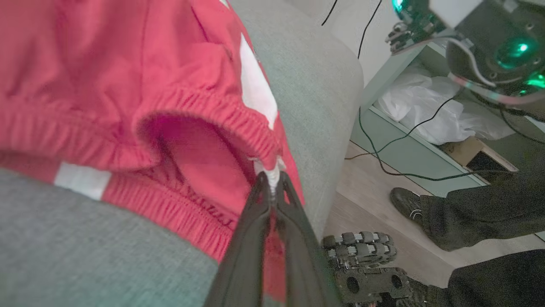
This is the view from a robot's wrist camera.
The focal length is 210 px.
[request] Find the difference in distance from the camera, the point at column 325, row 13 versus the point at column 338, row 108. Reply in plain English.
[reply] By about 57.2 cm.
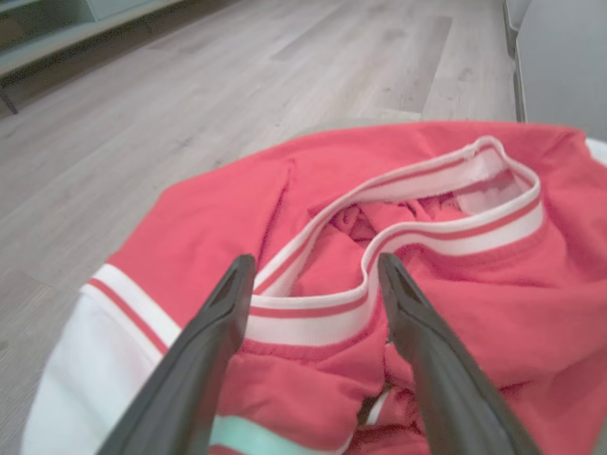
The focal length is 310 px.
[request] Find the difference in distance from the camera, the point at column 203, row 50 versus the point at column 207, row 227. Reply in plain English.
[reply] By about 142.7 cm.
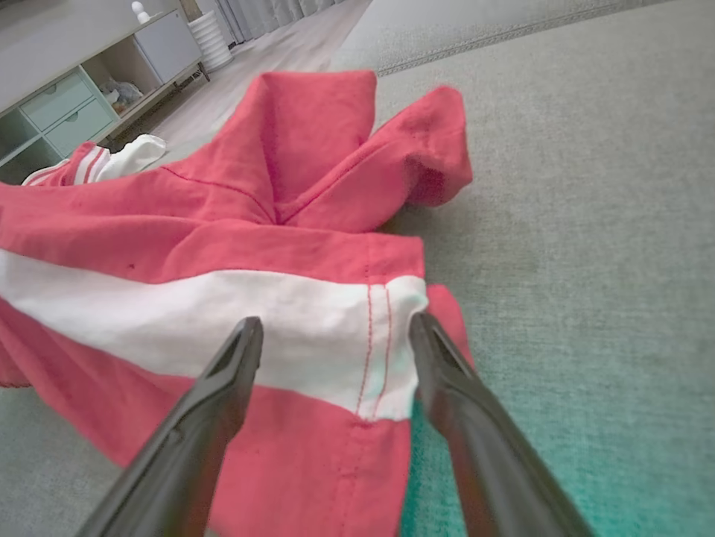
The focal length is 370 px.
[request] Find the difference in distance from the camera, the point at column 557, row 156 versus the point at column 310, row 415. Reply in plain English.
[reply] By about 6.0 cm.
